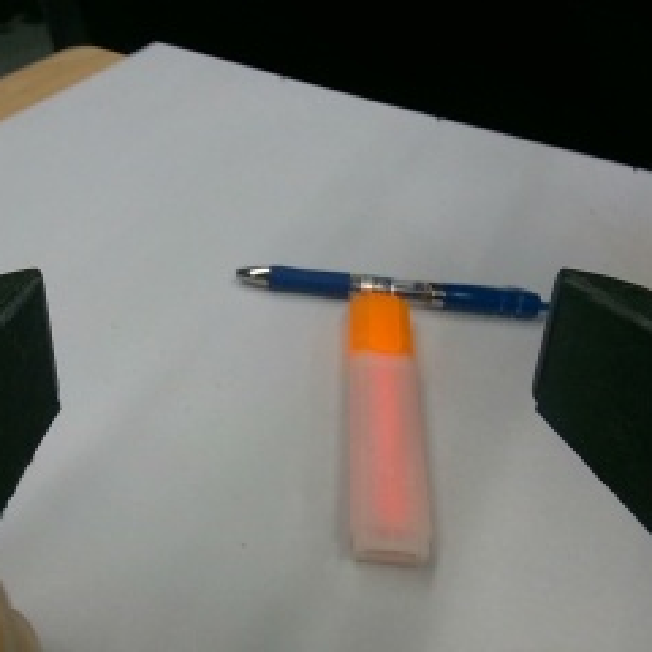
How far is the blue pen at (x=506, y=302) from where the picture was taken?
27 centimeters or so.

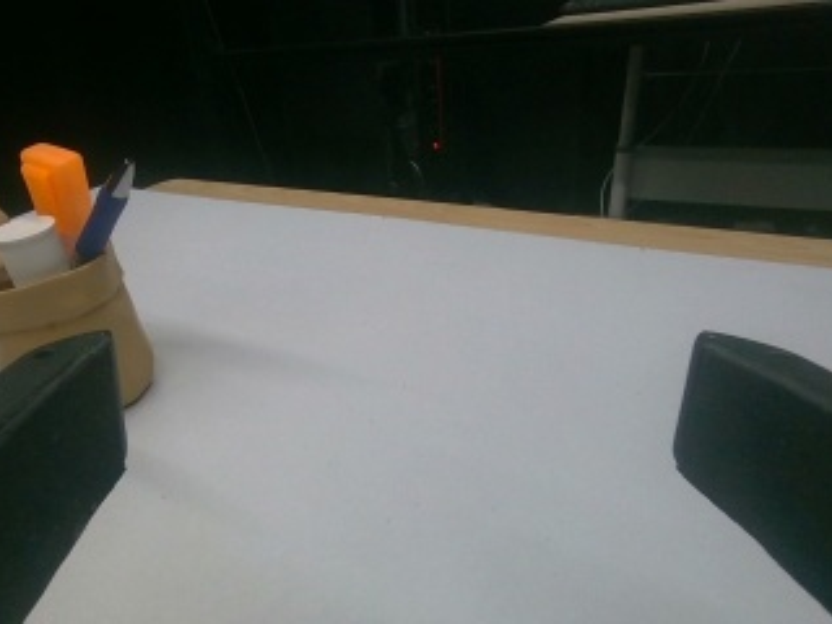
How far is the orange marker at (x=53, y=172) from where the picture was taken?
24 centimeters or so.

